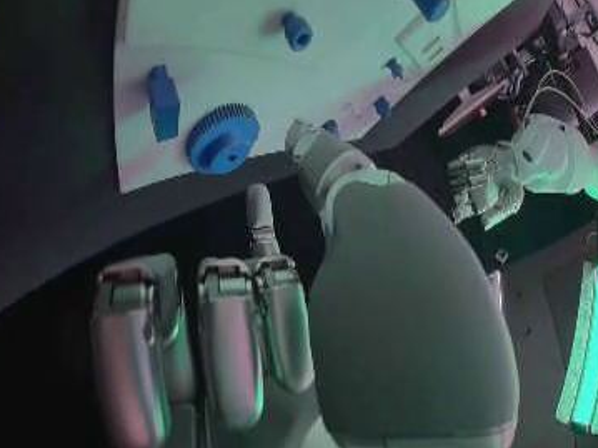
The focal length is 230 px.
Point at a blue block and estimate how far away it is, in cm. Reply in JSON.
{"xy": [165, 104], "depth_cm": 8.3}
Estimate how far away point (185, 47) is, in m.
0.078
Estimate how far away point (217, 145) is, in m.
0.148
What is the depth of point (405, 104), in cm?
39.7
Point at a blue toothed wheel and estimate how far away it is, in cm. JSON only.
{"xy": [224, 137], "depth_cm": 14.8}
